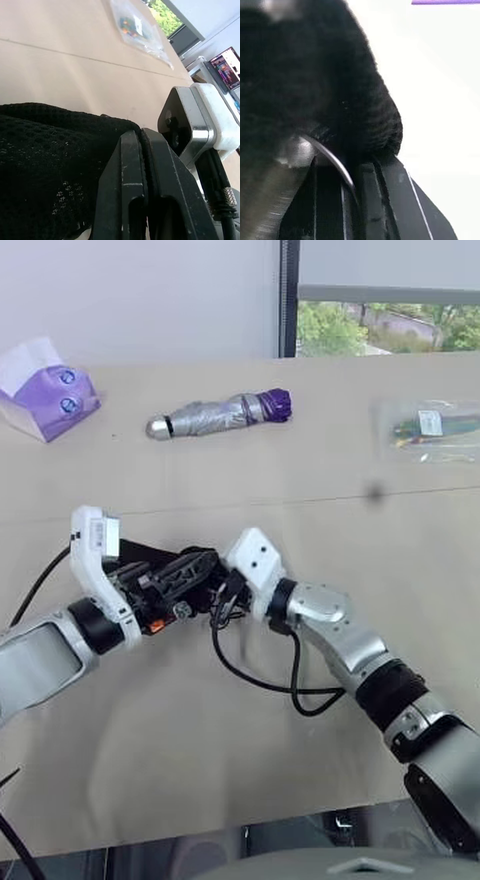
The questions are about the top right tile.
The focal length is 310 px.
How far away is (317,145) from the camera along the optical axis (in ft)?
0.238

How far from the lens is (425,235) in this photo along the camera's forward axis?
61mm

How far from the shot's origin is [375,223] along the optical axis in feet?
0.208

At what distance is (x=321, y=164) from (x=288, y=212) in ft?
0.049

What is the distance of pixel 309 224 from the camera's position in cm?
6.0

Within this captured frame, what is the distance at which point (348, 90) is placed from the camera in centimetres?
6.7

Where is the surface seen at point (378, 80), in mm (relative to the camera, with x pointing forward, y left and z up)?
(69, -4, 9)

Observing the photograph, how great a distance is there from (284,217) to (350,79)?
3.2 centimetres

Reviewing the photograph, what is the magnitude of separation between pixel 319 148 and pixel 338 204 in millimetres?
15

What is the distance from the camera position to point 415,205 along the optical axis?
0.066m

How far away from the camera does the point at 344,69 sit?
0.064 metres

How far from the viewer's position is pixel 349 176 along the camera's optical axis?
2.83 inches

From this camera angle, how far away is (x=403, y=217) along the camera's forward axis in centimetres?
6.3

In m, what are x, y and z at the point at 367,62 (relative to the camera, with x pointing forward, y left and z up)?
(0.065, -0.002, 0.012)

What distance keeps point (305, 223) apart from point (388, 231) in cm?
1.6

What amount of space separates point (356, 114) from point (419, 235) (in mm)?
28

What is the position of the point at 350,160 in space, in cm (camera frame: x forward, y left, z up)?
(7.8, 0.2, -1.0)
